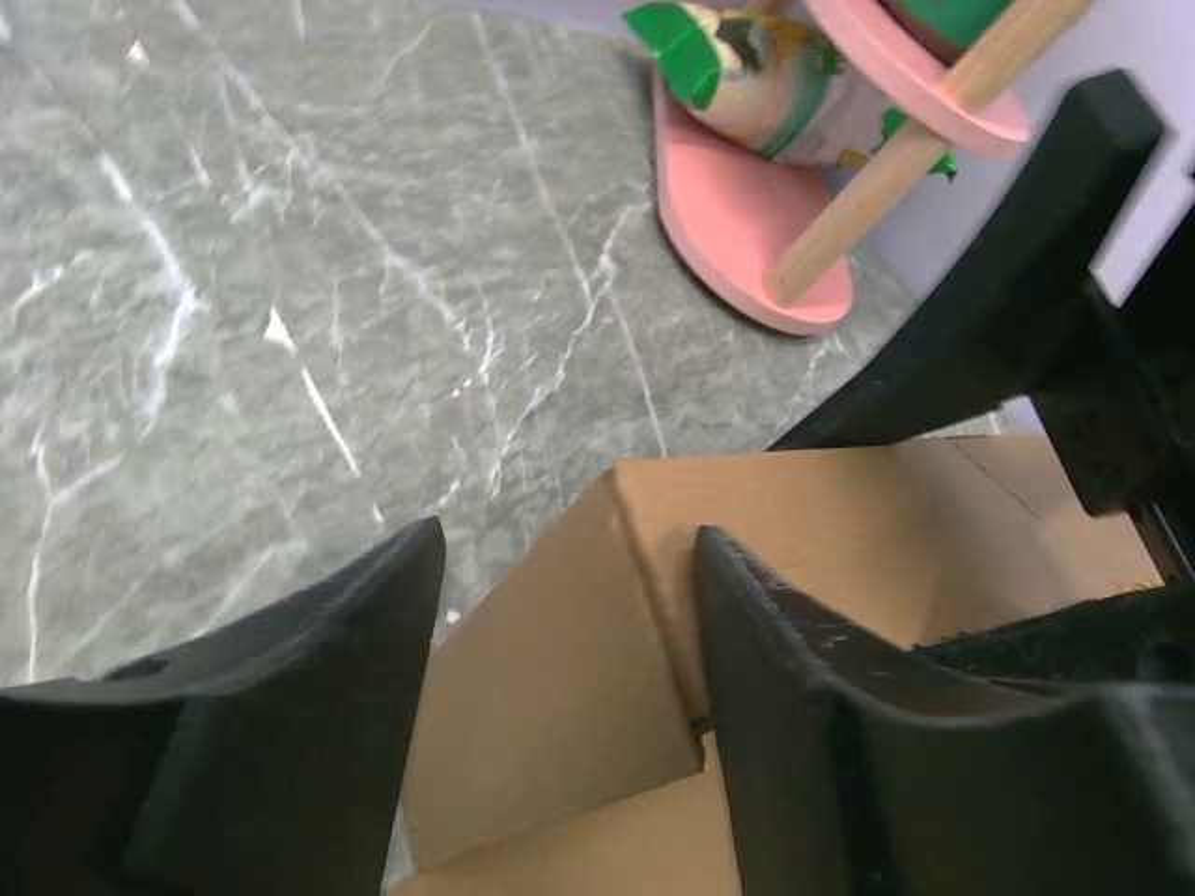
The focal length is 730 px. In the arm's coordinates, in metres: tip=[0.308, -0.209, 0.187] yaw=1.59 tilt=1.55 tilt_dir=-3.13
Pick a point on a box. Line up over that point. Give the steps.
Box: pixel (566, 708)
Going straight down, the gripper lands at: (367, 754)
Gap right in the image ≈ 0.016 m
Gap up in the image ≈ -0.022 m, after correcting for the viewing angle (in raw pixels, the point is above the landing spot)
Image right, in the arm's axes = (cos(yaw), sin(yaw)) = (cos(1.59), sin(1.59)) = (-0.019, 1.000)
Image up, in the arm's axes = (-sin(yaw), cos(yaw)) = (-1.000, -0.019)
Move = gap right × image right + gap up × image up = 0.016 × (-0.019, 1.000) + (-0.022) × (-1.000, -0.019) = (0.022, 0.016) m
Goal = tip + move = (0.308, -0.209) + (0.022, 0.016) = (0.330, -0.193) m
Distance to move = √(0.022² + 0.016²) = 0.027 m
Lined up already (within 0.02 m)? 0.027 ≥ 0.02, so no
